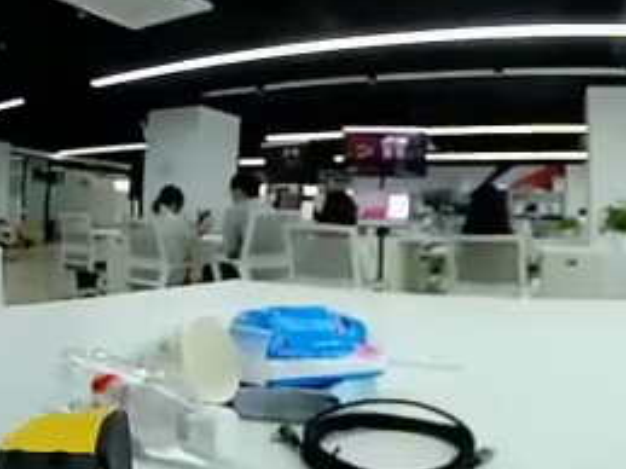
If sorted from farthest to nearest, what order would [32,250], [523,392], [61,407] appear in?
1. [32,250]
2. [523,392]
3. [61,407]

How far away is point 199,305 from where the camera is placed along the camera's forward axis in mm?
993

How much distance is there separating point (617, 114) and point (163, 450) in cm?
597.7

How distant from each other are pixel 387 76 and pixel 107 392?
524.3cm

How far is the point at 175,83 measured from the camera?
5367mm

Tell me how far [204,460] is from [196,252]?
366.7cm

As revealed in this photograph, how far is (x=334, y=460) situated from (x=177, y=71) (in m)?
5.366

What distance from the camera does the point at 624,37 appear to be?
13.030ft

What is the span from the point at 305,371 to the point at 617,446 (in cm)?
26.6

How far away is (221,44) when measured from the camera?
482.3 centimetres

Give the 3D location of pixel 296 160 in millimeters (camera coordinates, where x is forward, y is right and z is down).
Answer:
(4310, -144, -617)

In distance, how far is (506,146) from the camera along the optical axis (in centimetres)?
530.5

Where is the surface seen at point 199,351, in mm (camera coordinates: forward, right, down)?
(417, -96, 98)

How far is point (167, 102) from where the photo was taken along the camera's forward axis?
561.0cm

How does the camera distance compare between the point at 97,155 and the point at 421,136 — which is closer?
the point at 421,136

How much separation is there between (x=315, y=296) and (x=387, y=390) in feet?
2.299

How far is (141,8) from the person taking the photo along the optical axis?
3.765 m

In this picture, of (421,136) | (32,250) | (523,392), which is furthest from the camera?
(32,250)

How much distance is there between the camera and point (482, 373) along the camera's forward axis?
1.803 feet

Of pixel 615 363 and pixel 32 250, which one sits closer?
pixel 615 363

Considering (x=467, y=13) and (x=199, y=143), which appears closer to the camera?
(x=467, y=13)

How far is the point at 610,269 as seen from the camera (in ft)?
10.008

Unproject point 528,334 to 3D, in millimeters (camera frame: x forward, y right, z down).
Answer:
(739, 328, 161)
